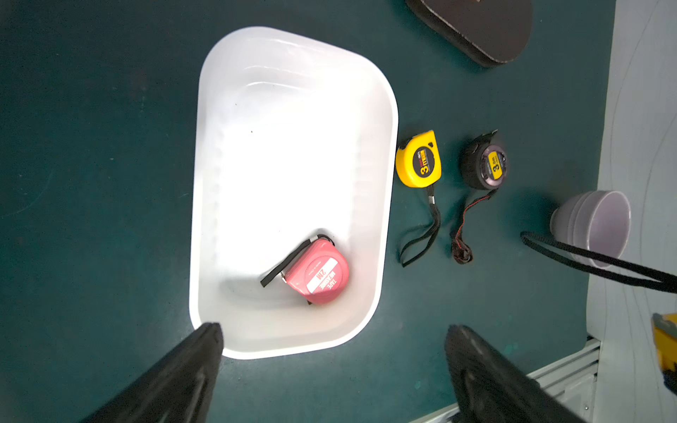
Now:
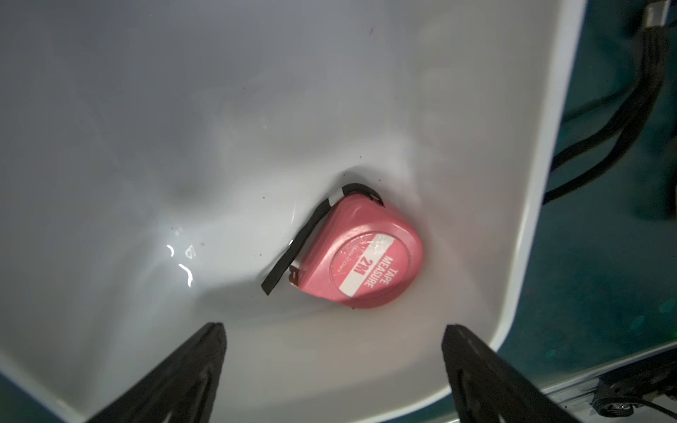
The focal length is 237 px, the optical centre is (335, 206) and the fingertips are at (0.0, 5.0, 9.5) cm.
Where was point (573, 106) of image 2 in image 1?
[411, 225]
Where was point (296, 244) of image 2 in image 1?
[287, 260]
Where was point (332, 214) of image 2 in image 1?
[311, 246]
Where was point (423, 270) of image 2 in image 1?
[348, 284]
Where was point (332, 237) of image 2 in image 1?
[309, 255]
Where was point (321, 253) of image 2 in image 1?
[303, 263]
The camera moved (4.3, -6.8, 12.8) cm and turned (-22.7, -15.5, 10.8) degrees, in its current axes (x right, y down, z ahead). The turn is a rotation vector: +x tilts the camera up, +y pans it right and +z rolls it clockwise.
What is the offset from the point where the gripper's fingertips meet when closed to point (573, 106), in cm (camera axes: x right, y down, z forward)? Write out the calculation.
Same point in image 1: (411, 225)
Lens distortion: small
With the camera's turn undone = (411, 225) rotated by (22.7, 15.5, -10.8) degrees = (492, 99)
Disparity in x = 492 - 573 = -81 px
Pixels from centre = 492 - 335 = 157 px
Depth = (focal length * move right - pixels from centre * move ahead) / disparity = (237 * 4.3 - 157 * 12.8) / (-81) = (1019.1 - 2009.6) / (-81) = -990.5 / (-81) = 12.2 cm
Right of the camera ~ 12.3 cm
Down from the camera ~ -4.8 cm
Offset = (right, down, depth) - fingertips = (12.3, -4.8, 12.2) - (0.0, 5.0, 9.5) = (12.3, -9.8, 2.7) cm
Between the fingers? no
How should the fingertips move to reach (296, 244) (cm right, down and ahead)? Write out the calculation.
Same point in image 1: (287, 260)
Lens distortion: small
With the camera's turn undone = (287, 260) rotated by (22.7, 15.5, -10.8) degrees = (354, 166)
Disparity in y = 166 - 244 = -78 px
Pixels from centre = 166 - 206 = -40 px
Depth = (focal length * move down - pixels from centre * move ahead) / disparity = (237 * (-6.8) - (-40) * 12.8) / (-78) = (-1611.6 - (-512)) / (-78) = -1099.6 / (-78) = 14.1 cm
Right of the camera = (x - centre x) * depth / focal length = (296 - 335) * 14.1 / 237 = -2.3 cm
Down from the camera = (y - centre y) * depth / focal length = (244 - 206) * 14.1 / 237 = 2.3 cm
Offset = (right, down, depth) - fingertips = (-2.3, 2.3, 14.1) - (0.0, 5.0, 9.5) = (-2.3, -2.7, 4.6) cm
Between the fingers? no
